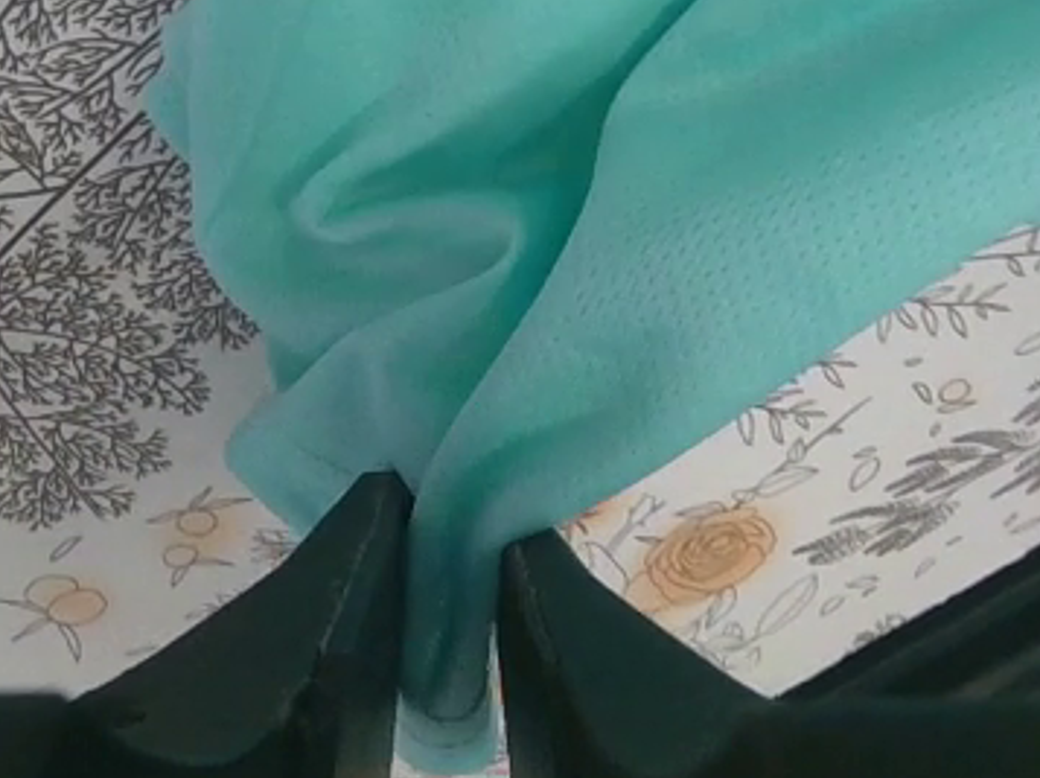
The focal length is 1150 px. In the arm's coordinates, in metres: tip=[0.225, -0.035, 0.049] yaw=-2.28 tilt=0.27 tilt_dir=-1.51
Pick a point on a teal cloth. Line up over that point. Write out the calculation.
Teal cloth: at (659, 4)
Spot straight below the gripper: (441, 504)
Gap right in the image ≈ 0.029 m
Gap up in the image ≈ 0.059 m
Image right, in the arm's axes = (cos(yaw), sin(yaw)) = (cos(-2.28), sin(-2.28)) = (-0.651, -0.759)
Image up, in the arm's axes = (-sin(yaw), cos(yaw)) = (0.759, -0.651)
Move = gap right × image right + gap up × image up = 0.029 × (-0.651, -0.759) + 0.059 × (0.759, -0.651) = (0.026, -0.060) m
New position = tip + move = (0.225, -0.035) + (0.026, -0.060) = (0.251, -0.095) m
Distance to move = √(0.026² + (-0.060)²) = 0.065 m
Lined up before the move (within 0.02 m)? 0.065 ≥ 0.02, so no
